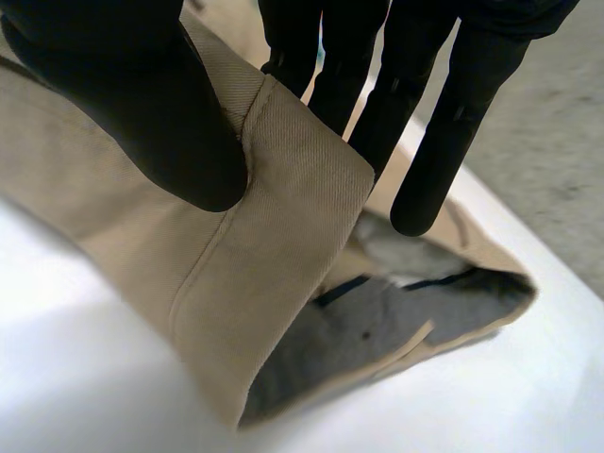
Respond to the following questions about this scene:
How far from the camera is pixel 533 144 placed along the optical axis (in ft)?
1.73

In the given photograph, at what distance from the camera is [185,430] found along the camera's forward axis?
0.13m

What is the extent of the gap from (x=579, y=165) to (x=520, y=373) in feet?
1.23

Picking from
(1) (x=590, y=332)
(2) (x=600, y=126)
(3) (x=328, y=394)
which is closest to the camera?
(3) (x=328, y=394)

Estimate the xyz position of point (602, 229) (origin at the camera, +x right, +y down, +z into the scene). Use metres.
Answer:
(0.395, 0.008, 0.479)

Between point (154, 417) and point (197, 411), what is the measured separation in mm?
15

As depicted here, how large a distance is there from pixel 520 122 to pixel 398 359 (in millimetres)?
486

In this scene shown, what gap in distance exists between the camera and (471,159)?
591 mm

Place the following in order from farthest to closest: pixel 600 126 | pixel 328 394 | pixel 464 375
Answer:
pixel 600 126, pixel 464 375, pixel 328 394

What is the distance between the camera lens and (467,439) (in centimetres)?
18.9

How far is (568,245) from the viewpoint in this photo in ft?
1.66

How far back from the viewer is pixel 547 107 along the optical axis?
51.3 centimetres

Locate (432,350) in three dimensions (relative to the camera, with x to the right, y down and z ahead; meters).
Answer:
(0.078, 0.074, 0.214)

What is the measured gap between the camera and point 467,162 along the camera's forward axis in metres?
0.59

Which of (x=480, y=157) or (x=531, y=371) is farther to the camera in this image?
(x=480, y=157)

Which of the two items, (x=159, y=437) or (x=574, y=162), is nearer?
(x=159, y=437)

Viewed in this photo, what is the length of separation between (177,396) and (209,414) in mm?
14

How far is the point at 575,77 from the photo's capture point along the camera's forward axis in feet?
1.60

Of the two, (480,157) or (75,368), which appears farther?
(480,157)

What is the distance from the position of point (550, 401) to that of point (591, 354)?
0.13 meters

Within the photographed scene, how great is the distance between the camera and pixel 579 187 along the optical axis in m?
0.49

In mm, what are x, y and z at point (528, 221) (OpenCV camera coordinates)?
(335, -3, 538)

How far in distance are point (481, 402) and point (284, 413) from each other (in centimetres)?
12.9
